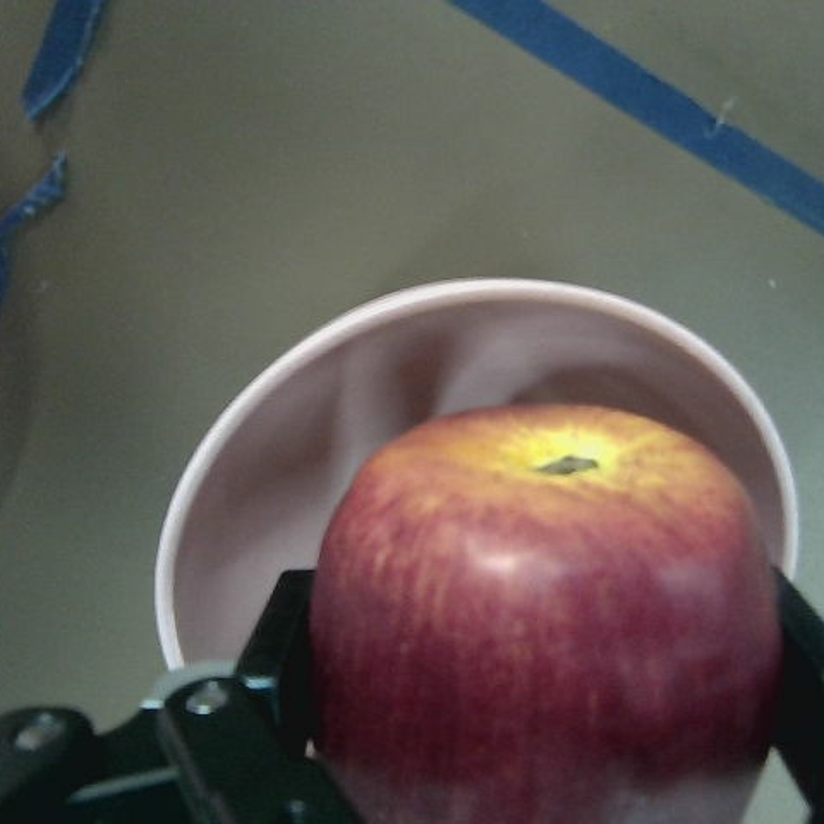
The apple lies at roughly 11.0 cm from the camera.
